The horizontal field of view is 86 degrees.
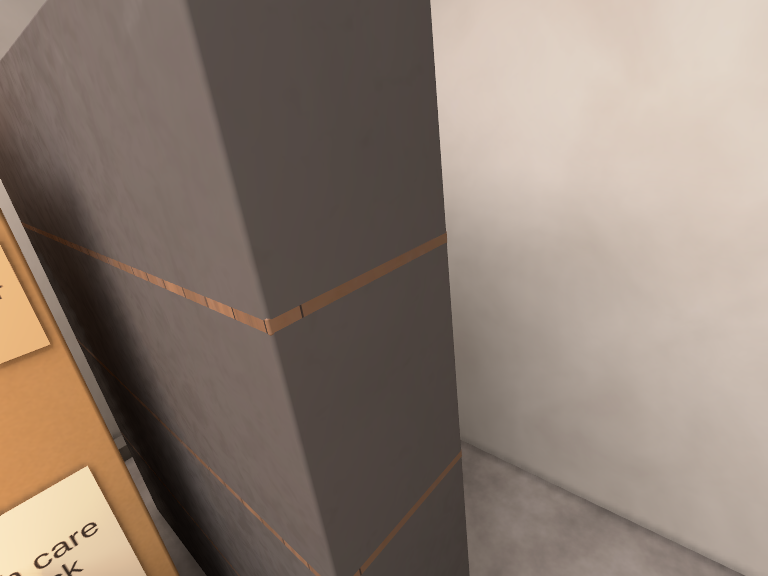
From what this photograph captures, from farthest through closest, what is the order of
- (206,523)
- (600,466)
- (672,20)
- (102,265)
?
(600,466) > (206,523) > (672,20) > (102,265)

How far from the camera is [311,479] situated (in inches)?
18.31

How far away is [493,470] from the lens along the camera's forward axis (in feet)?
5.540

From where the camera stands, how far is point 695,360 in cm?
110.2

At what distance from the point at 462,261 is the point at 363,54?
1.127 metres

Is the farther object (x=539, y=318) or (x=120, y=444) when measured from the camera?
(x=120, y=444)

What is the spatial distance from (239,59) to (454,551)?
0.859 meters

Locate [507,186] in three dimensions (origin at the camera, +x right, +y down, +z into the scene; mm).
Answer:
(379, -312, 1272)

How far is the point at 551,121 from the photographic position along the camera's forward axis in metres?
1.120

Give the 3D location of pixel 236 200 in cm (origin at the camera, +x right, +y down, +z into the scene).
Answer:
(-12.2, -7.2, 34.3)

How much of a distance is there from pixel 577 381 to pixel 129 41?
1.417 metres

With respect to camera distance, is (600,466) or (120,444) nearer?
(600,466)

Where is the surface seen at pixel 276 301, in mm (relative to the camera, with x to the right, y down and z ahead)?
(-101, 13, 388)

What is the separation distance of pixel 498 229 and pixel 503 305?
0.273 metres

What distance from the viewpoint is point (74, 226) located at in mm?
777

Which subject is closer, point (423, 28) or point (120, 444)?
point (423, 28)

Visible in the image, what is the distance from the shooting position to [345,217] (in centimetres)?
43.4

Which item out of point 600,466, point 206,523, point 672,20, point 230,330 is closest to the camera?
point 230,330

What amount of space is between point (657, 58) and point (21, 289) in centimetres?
129.8

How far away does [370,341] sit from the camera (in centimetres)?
49.9

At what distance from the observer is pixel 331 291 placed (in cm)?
43.7

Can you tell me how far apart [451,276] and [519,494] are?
86.8 centimetres

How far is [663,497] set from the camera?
1309mm
